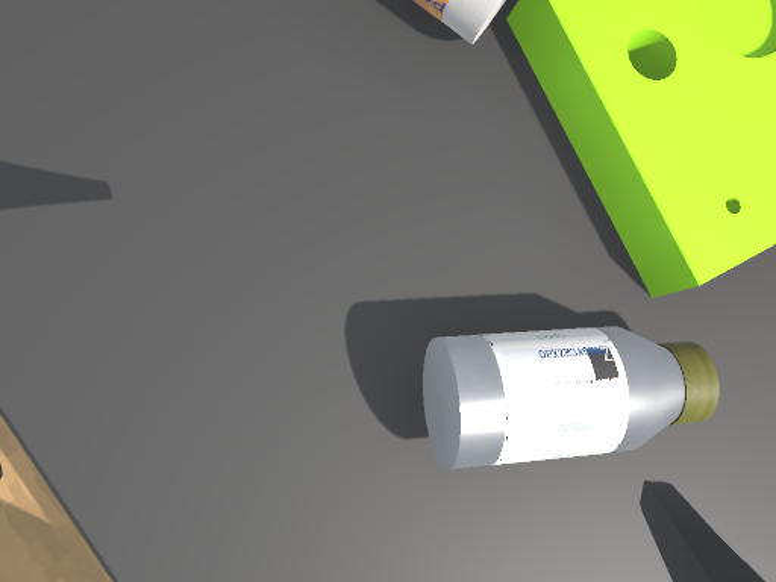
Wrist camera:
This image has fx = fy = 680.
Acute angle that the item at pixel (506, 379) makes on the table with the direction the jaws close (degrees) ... 7 deg
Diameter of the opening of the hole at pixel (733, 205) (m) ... 0.007 m
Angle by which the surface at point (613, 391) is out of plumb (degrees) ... 88 deg
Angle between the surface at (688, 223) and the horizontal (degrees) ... 0 deg
